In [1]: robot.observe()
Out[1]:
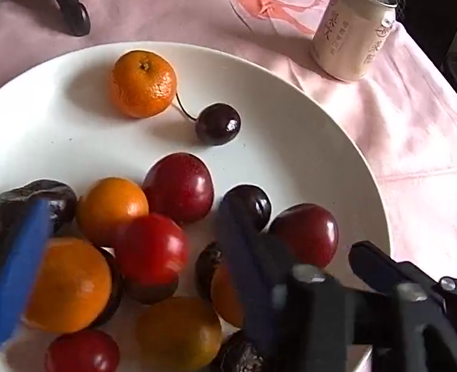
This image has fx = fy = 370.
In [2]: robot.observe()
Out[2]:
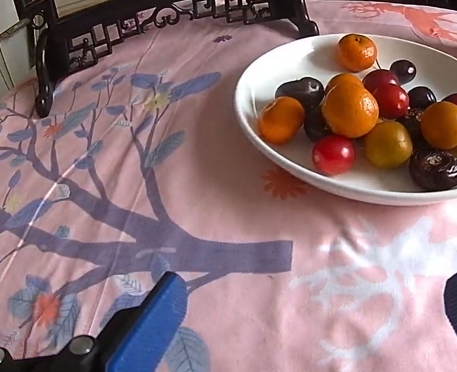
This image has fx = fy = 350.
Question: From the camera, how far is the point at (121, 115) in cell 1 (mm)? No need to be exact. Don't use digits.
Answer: Two hundred thirty-seven millimetres.

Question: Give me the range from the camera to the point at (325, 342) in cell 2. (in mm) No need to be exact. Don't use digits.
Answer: One hundred seventy-four millimetres.

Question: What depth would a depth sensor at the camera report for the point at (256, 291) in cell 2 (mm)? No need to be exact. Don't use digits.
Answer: Two hundred four millimetres.

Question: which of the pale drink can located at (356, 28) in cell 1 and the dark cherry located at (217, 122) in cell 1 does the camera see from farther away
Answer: The pale drink can.

